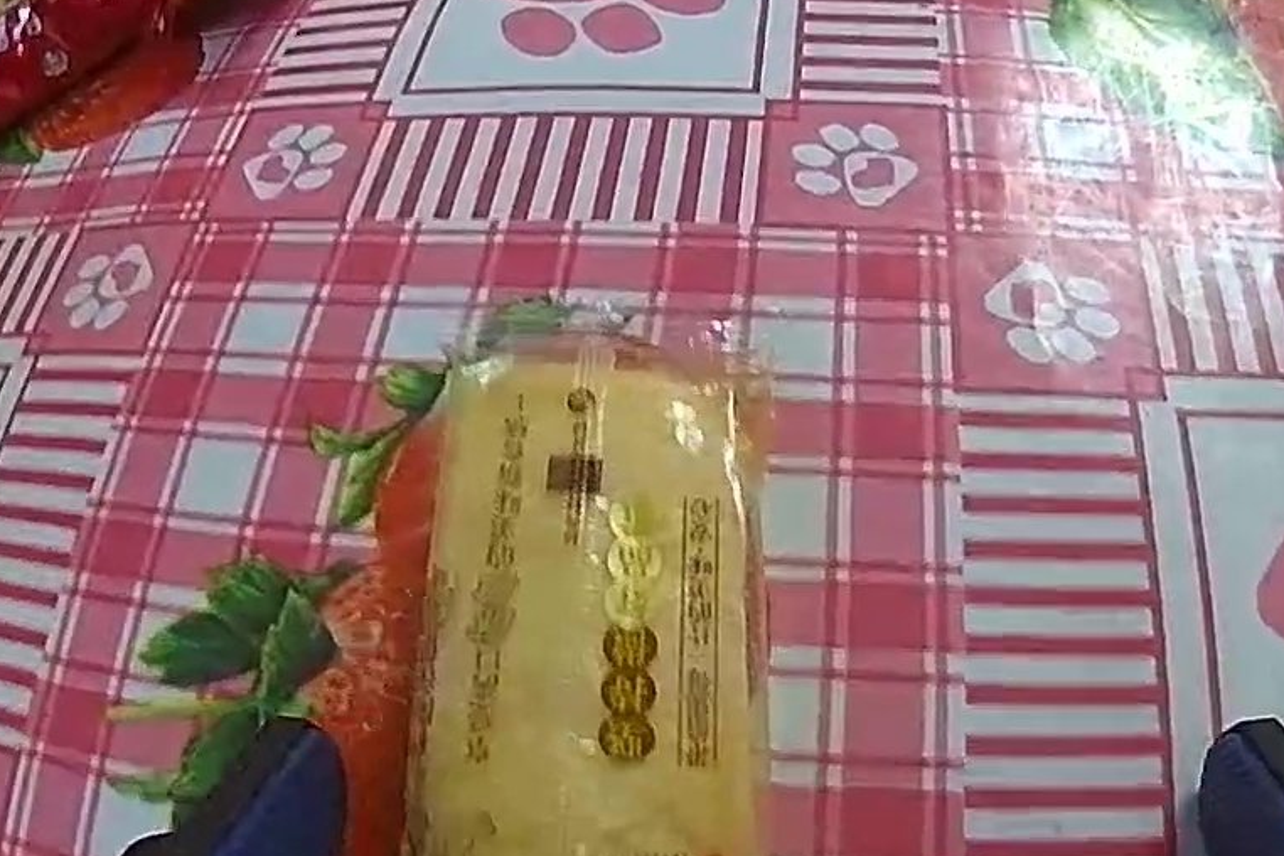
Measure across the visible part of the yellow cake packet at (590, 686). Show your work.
True size ≈ 3.8 cm
Endpoints: (417, 686), (765, 686)
Size in pixels = 765 − 417 = 348 px
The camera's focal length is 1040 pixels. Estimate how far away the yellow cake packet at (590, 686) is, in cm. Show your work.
Distance = focal length × true size / size in pixels = 1040 × 3.8 / 348 = 11.4 cm
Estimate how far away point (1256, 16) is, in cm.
18.4
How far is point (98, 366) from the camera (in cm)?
14.5
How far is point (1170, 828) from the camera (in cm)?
10.9
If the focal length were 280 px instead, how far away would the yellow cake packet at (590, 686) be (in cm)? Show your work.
Distance = focal length × true size / size in pixels = 280 × 3.8 / 348 = 3.1 cm
